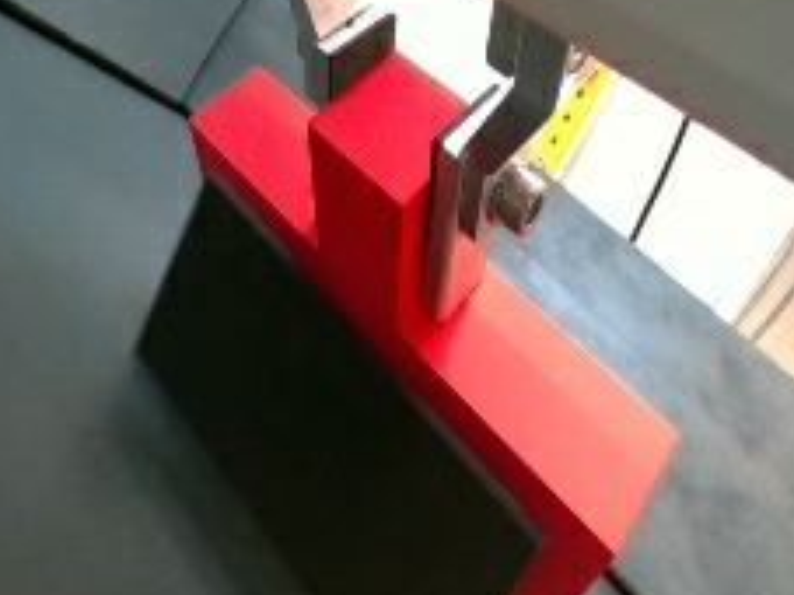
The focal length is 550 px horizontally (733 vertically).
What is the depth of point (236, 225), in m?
0.156
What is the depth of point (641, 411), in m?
0.130
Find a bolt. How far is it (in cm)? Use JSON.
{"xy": [515, 201], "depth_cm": 11.0}
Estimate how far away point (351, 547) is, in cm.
13.7
